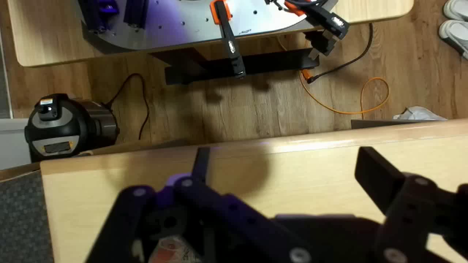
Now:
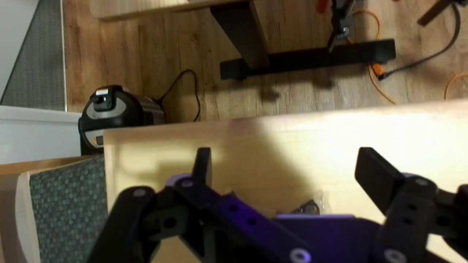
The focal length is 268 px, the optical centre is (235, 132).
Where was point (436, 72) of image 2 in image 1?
[354, 76]
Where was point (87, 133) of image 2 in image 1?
[34, 143]
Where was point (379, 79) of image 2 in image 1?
[308, 82]
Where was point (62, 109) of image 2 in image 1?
[6, 116]
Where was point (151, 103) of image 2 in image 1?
[99, 108]
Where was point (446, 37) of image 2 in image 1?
[362, 45]
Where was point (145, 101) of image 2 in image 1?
[93, 107]
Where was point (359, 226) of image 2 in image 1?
on the gripper
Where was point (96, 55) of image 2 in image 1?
hidden
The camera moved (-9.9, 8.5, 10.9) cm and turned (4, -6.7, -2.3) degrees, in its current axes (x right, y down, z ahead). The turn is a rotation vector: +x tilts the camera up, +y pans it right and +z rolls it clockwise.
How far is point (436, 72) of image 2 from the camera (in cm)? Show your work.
In image 1: (354, 76)
Lens distortion: small
With the camera's turn undone = (354, 76) rotated by (-4, 6.7, 2.3) degrees = (394, 98)
Disparity in x = 394 - 436 = -42 px
Pixels from centre = 394 - 235 = 159 px
Depth = (focal length * move right - pixels from centre * move ahead) / disparity = (268 * (-9.9) - 159 * 10.9) / (-42) = (-2653.2 - 1733.1) / (-42) = -4386.3 / (-42) = 104.4 cm
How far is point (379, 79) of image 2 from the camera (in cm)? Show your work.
In image 1: (308, 82)
Lens distortion: small
With the camera's turn undone = (308, 82) rotated by (-4, 6.7, 2.3) degrees = (344, 103)
Disparity in x = 344 - 379 = -35 px
Pixels from centre = 344 - 235 = 109 px
Depth = (focal length * move right - pixels from centre * move ahead) / disparity = (268 * (-9.9) - 109 * 10.9) / (-35) = (-2653.2 - 1188.1) / (-35) = -3841.3 / (-35) = 109.8 cm
